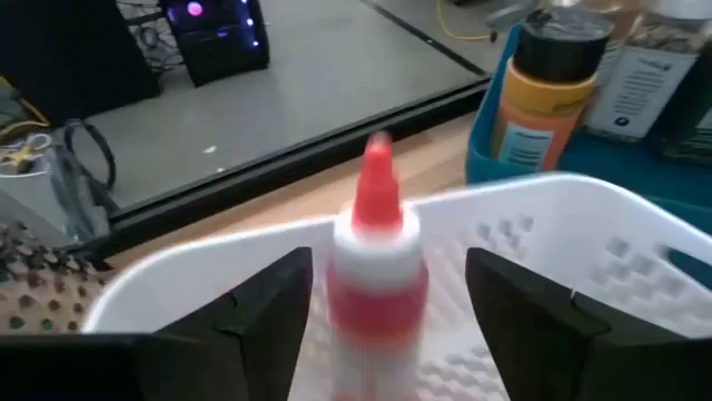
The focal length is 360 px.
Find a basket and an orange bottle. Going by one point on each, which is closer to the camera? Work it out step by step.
Basket: pixel (562, 222), depth ≈ 16.3 cm
Orange bottle: pixel (552, 65), depth ≈ 18.5 cm
Comparison: 16.3 < 18.5
Closer: basket
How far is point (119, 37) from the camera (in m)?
1.773
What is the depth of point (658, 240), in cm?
13.3
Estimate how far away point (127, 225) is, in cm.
23.6
